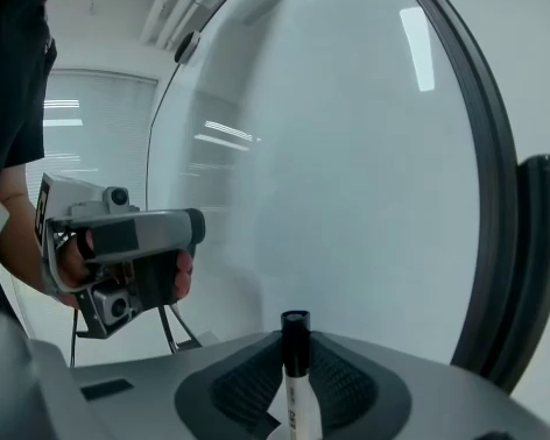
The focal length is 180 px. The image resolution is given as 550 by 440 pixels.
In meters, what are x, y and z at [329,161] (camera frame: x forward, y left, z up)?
(0.122, -0.038, 0.043)

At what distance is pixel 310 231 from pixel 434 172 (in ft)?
0.30

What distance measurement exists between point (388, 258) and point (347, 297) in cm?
4.2

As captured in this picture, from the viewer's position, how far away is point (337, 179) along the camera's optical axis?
0.12 meters

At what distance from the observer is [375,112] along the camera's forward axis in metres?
0.10

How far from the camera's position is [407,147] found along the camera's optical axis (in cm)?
8.4

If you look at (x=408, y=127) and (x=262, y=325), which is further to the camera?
(x=262, y=325)

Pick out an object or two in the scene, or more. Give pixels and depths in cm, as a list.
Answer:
- glossy white board [364, 182]: 10.4 cm

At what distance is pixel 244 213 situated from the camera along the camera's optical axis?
0.659ft

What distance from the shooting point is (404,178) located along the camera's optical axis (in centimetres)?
8.5

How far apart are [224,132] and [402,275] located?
10.19 inches

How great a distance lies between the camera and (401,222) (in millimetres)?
86

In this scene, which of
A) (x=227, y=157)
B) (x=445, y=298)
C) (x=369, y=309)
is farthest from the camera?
(x=227, y=157)

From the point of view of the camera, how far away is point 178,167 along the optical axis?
0.39 metres

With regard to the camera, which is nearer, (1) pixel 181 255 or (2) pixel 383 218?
(2) pixel 383 218

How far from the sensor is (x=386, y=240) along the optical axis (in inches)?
3.66

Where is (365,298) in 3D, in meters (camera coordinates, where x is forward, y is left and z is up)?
(0.102, -0.061, -0.053)

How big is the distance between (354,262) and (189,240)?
0.11 m
